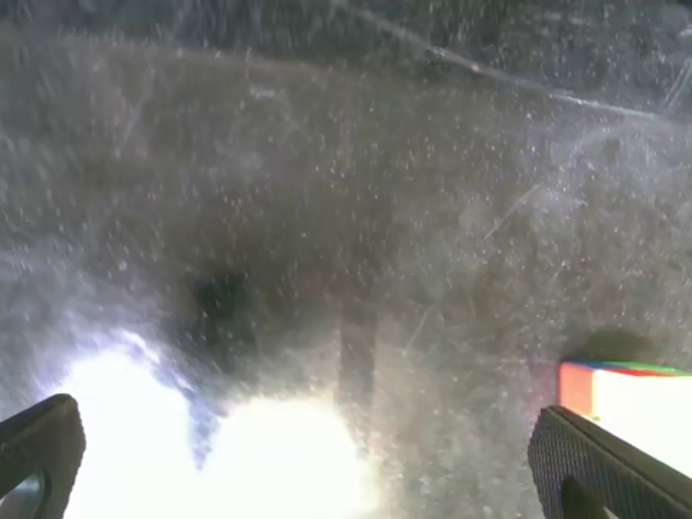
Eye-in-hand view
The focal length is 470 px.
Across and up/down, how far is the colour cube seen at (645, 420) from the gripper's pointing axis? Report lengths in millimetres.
To center the colour cube seen at (645, 420) on the tool axis, the gripper moves 150 mm right and 87 mm down.

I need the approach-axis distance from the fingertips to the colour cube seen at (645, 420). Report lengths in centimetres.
I'd say 8.1 cm.

